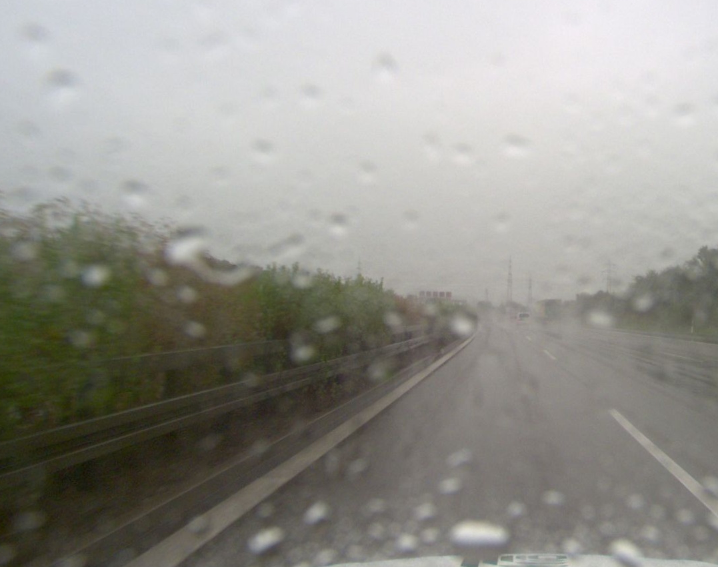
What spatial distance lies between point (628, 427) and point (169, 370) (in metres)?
5.53

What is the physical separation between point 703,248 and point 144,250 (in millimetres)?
63727

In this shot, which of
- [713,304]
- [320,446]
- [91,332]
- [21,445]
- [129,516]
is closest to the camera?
[21,445]

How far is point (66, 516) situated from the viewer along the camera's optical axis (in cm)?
498

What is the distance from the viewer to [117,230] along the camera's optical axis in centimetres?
613

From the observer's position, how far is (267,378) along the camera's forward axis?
8.89m

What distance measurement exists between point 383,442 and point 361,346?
19.8 ft

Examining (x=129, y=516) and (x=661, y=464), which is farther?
(x=661, y=464)

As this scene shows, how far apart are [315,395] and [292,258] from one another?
7.07 ft

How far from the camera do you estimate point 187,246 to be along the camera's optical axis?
833cm

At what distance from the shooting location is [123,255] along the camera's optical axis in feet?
19.9

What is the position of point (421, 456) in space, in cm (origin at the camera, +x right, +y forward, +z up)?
(73, 697, -185)

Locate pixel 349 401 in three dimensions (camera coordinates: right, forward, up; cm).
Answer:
(-6, 1117, -197)

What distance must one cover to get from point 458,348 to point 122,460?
23.2 meters

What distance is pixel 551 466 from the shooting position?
6.03m

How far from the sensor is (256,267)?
1047cm

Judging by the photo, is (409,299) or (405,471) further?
(409,299)

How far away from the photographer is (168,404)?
634cm

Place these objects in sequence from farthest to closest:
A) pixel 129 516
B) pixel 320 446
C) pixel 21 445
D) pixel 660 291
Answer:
pixel 660 291 → pixel 320 446 → pixel 129 516 → pixel 21 445

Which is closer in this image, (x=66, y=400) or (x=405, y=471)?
(x=66, y=400)

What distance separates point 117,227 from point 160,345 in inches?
42.3

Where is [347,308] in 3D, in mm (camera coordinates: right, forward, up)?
(-77, 12131, -453)

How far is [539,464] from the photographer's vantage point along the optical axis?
6138 mm
